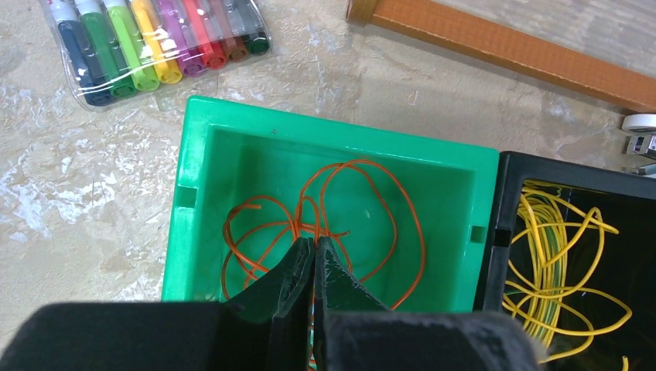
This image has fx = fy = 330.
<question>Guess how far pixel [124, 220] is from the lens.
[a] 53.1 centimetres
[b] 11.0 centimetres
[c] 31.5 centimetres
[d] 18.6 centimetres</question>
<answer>[d]</answer>
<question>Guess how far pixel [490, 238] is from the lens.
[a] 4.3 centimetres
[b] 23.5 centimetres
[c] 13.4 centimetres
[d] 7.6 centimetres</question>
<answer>[c]</answer>
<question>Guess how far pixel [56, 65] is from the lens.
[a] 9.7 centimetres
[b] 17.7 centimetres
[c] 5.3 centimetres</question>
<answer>[b]</answer>
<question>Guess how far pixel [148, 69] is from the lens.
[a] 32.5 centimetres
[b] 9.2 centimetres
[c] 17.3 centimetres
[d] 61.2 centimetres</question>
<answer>[c]</answer>
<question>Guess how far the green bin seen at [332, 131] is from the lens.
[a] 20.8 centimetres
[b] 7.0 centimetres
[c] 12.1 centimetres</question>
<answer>[c]</answer>
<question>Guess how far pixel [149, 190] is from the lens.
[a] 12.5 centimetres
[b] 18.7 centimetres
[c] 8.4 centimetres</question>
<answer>[b]</answer>
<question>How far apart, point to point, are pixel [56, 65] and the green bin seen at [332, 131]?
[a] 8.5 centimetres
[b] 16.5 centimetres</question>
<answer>[b]</answer>
